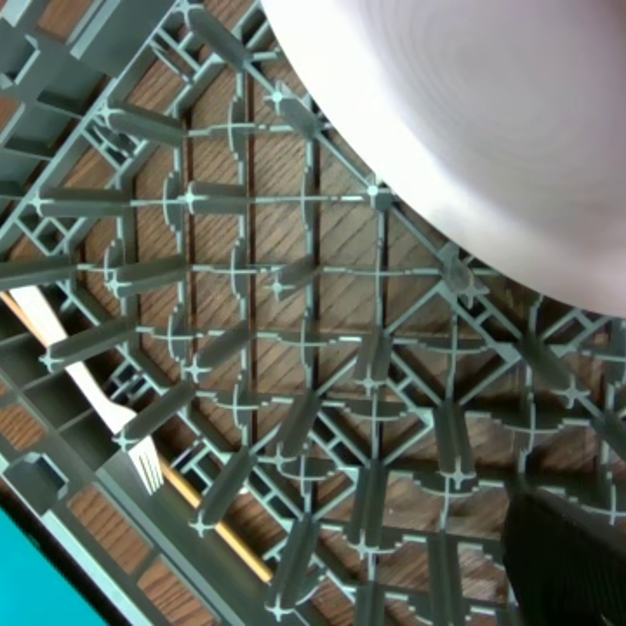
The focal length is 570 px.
To bring the tool in line with the white fork seen at (33, 315), nudge it left.
In the photo, the small white bowl seen at (576, 124) is found to the right of the gripper.
In my own camera frame, to point at the small white bowl seen at (576, 124) I have to go up.
The gripper's remaining advance to be level with the small white bowl seen at (576, 124) is 11.5 cm.
